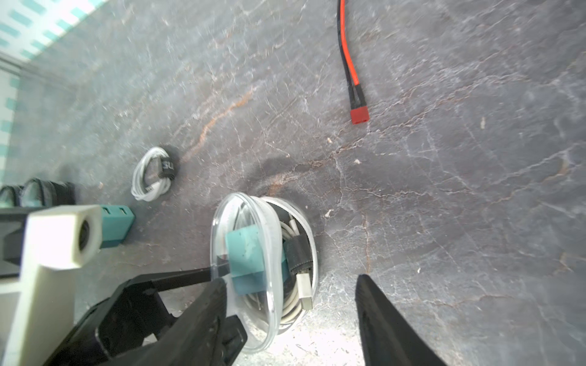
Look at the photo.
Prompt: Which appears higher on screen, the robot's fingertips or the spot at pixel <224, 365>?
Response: the robot's fingertips

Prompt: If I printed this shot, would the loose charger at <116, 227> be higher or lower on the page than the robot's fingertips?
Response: higher

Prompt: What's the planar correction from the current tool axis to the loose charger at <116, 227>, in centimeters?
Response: left 21.4 centimeters, then down 7.6 centimeters

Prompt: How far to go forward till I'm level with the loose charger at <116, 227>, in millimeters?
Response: 136 millimeters

